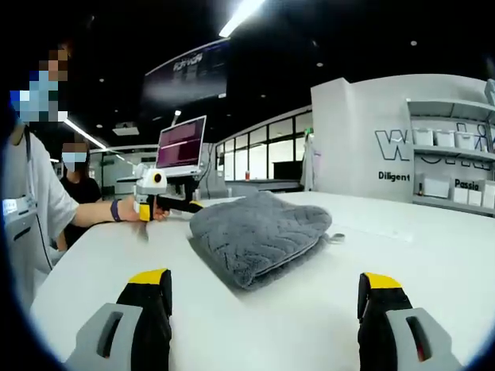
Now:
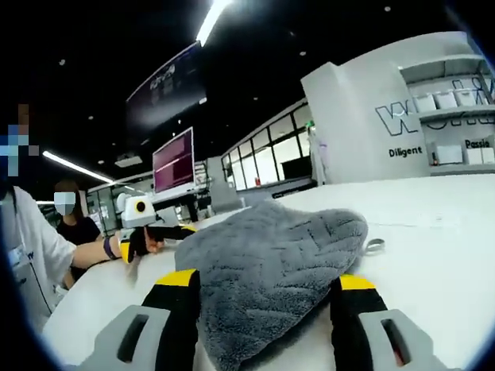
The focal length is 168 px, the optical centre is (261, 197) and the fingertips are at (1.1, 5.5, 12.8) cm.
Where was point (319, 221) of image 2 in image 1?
[301, 210]
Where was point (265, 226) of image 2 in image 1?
[267, 208]
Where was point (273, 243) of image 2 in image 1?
[272, 218]
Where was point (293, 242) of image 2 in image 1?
[284, 219]
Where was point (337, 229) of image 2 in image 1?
[312, 216]
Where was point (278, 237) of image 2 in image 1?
[275, 215]
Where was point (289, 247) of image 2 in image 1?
[282, 221]
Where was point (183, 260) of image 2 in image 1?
[200, 227]
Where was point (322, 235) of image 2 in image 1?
[302, 218]
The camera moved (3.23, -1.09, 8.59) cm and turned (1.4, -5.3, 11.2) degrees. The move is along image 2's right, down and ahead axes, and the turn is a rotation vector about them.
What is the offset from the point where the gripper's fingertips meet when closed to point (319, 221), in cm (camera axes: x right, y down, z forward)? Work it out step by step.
In image 1: (301, 210)
Lens distortion: too large to triangulate
Estimated depth ≈ 15.8 cm
Right of the camera ≈ 5.6 cm
Down from the camera ≈ 2.4 cm
Offset = (right, down, depth) - fingertips = (5.6, 2.4, 15.8) - (1.1, 5.5, 12.8) = (4.5, -3.1, 3.0) cm
If I closed now, would that point be between the fingertips? no
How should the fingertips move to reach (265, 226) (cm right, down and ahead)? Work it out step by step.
In image 1: (267, 208)
Lens distortion: small
With the camera's turn undone = (267, 208) rotated by (-1.4, 5.3, -11.2) degrees = (285, 209)
Shift in x = 285 - 265 = 20 px
Pixels from centre = 285 - 261 = 24 px
Depth = (focal length * move right - pixels from centre * move ahead) / shift = (168 * 3.23 - 24 * 8.59) / 20 = (542.64 - 206.16) / 20 = 336.48 / 20 = 16.8 cm
Right of the camera = (x - centre x) * depth / focal length = (265 - 261) * 16.8 / 168 = 0.4 cm
Down from the camera = (y - centre y) * depth / focal length = (226 - 197) * 16.8 / 168 = 2.9 cm
Offset = (right, down, depth) - fingertips = (0.4, 2.9, 16.8) - (1.1, 5.5, 12.8) = (-0.7, -2.6, 4.0) cm
If I closed now, would that point be between the fingertips? no
